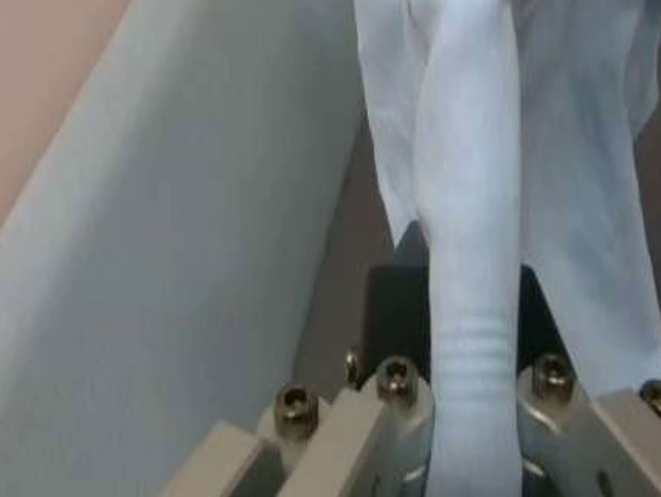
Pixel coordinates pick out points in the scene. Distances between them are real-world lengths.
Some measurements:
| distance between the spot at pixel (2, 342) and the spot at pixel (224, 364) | 25.3 cm. |
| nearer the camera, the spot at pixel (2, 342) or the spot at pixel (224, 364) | The spot at pixel (2, 342). |
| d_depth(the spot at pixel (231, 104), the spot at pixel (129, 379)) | 14.4 cm. |
